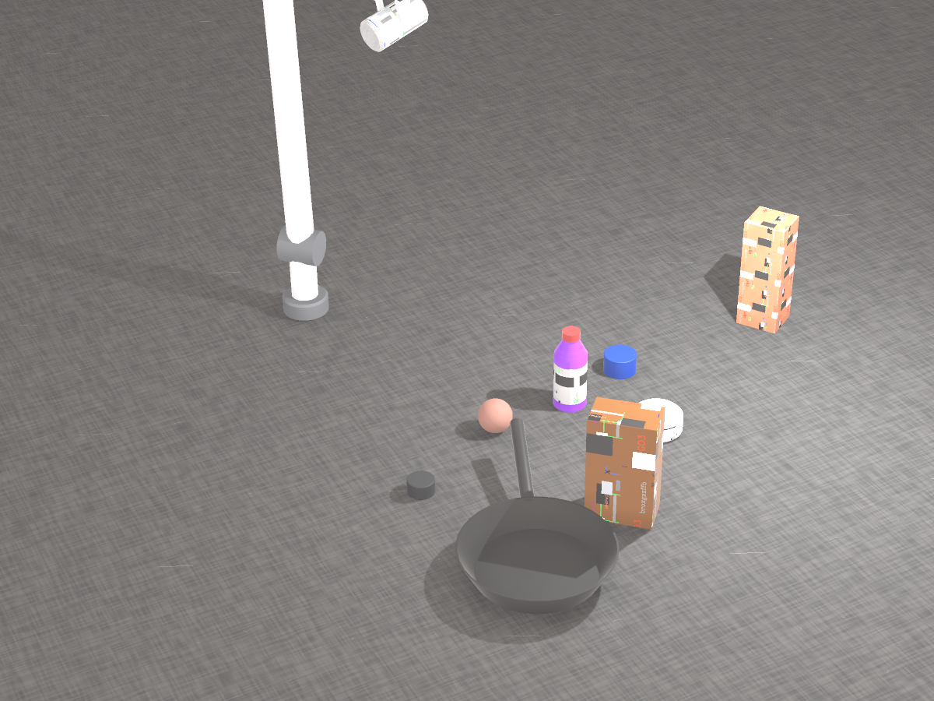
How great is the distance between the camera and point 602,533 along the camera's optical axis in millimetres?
2726

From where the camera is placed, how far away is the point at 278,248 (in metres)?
3.228

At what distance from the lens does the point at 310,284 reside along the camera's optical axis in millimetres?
3266

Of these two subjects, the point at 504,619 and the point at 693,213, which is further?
the point at 693,213

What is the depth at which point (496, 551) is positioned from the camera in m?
2.738

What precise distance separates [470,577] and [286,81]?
92.1cm

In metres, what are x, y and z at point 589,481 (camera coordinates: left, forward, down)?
(-0.185, 2.765, 0.198)

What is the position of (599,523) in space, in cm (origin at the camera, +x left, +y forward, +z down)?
(-19.8, 273.4, 25.8)

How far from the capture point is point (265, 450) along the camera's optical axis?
2963 millimetres

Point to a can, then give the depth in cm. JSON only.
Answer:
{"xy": [391, 25], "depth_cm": 345.6}

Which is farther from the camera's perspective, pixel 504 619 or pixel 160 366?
pixel 160 366

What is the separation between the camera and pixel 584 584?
2672 millimetres

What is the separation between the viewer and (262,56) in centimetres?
425.4

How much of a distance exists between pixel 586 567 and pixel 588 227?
1.028m

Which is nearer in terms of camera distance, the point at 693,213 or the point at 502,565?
the point at 502,565

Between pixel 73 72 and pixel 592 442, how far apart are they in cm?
198.5

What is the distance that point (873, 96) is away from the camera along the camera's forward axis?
4.034 m

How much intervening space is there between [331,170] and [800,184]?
3.138 ft
